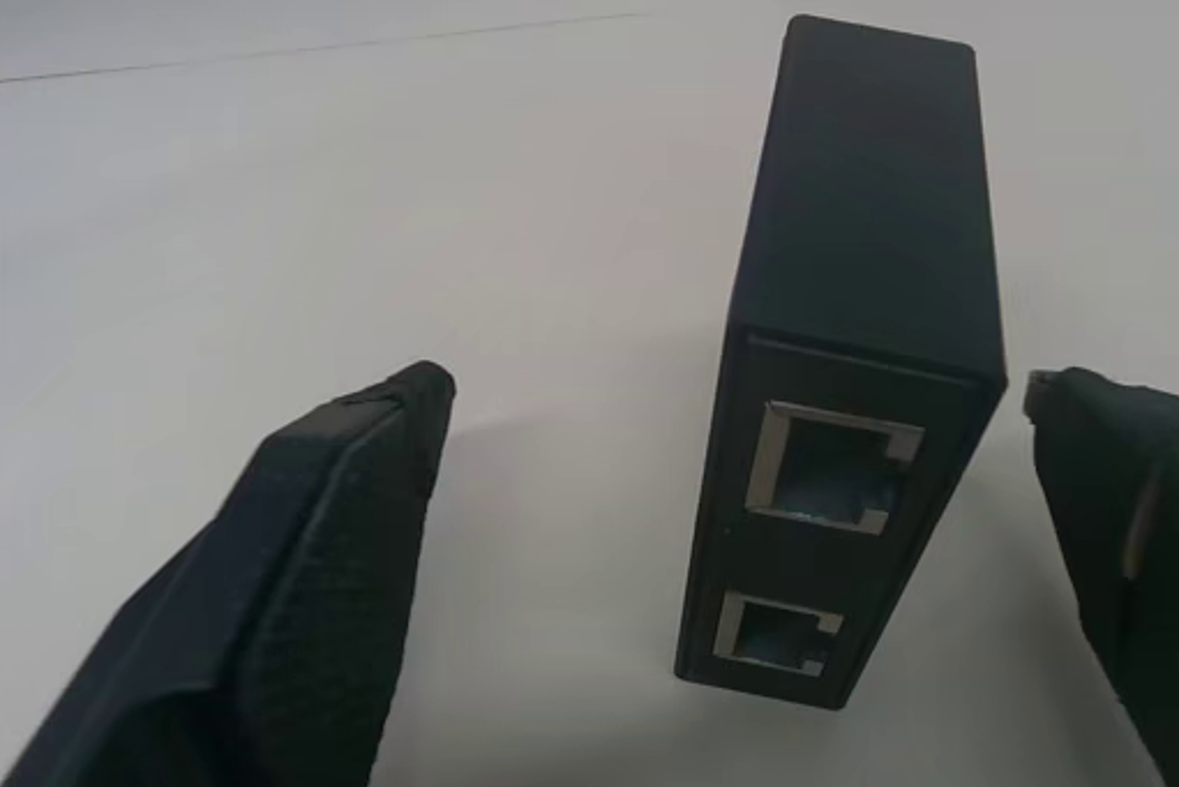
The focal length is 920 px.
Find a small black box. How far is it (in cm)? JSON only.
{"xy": [850, 388], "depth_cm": 7.5}
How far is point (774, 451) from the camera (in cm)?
8.2
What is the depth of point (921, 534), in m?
0.085
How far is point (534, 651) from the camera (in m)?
0.101
